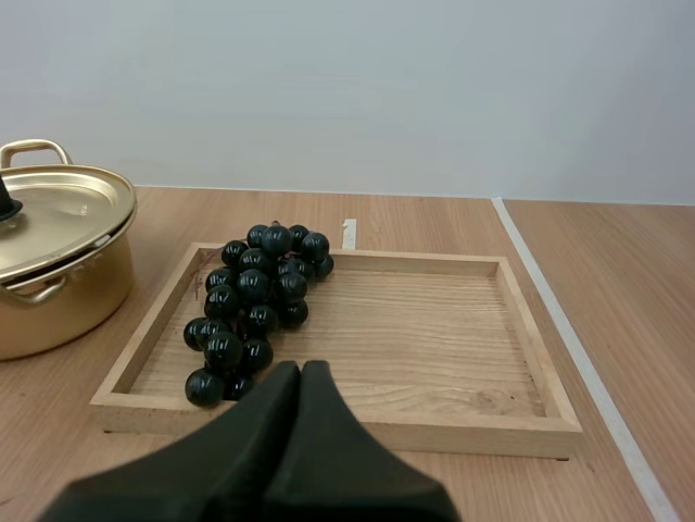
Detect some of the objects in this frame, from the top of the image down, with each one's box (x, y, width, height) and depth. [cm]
gold pot: [0, 139, 136, 220]; 24.9 cm
black grape bunch: [184, 222, 149, 186]; 25.8 cm
wooden tray: [91, 244, 490, 214]; 27.9 cm

